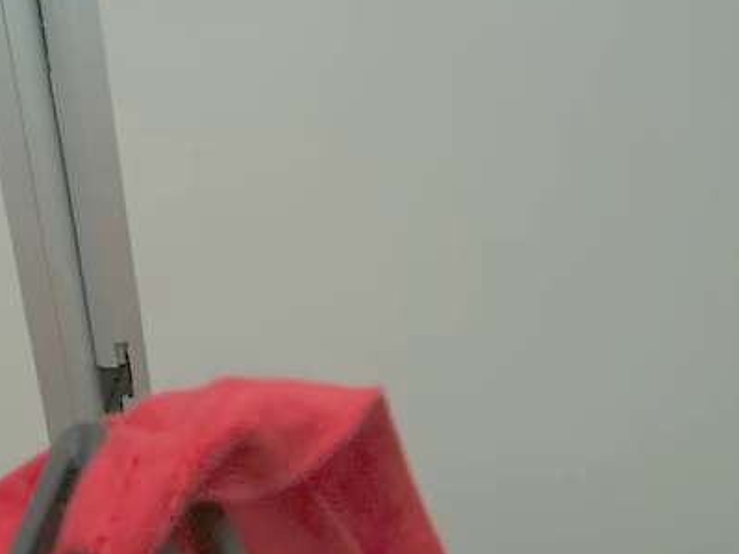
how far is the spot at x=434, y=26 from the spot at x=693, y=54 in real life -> 0.126 m.
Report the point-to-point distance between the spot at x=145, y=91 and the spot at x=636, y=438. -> 0.333 m.
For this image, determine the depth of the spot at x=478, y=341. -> 0.530 m.
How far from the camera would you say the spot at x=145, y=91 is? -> 0.488 m.
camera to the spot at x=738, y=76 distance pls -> 0.513 m.
